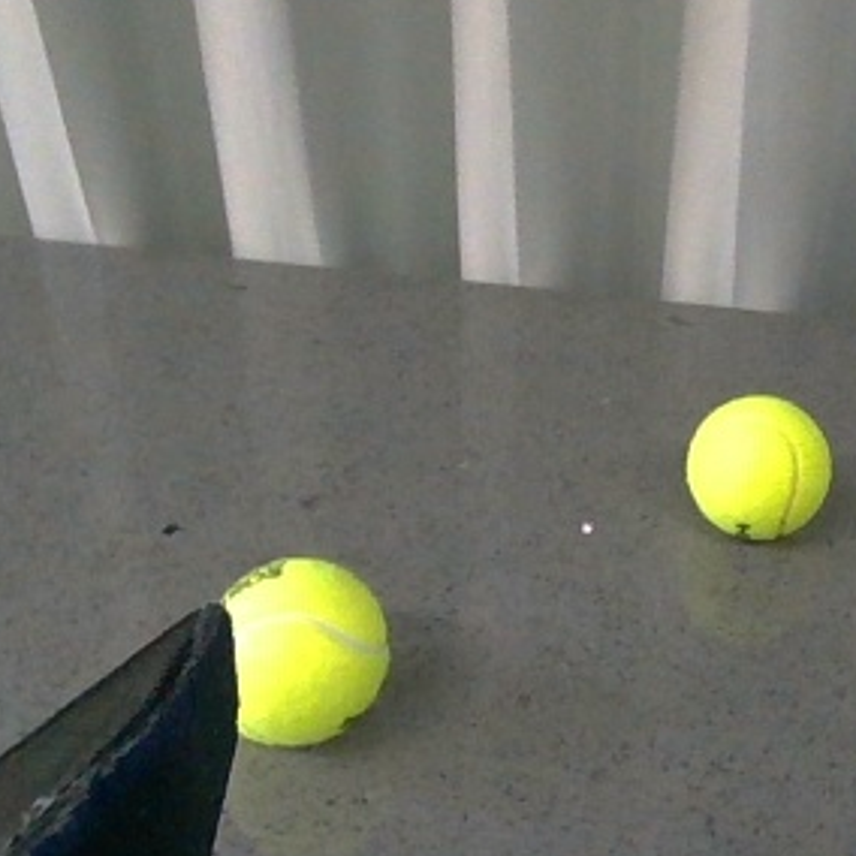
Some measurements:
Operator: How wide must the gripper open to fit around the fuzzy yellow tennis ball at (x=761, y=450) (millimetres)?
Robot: 66
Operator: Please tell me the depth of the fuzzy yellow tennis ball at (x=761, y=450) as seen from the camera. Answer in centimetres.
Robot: 53.7
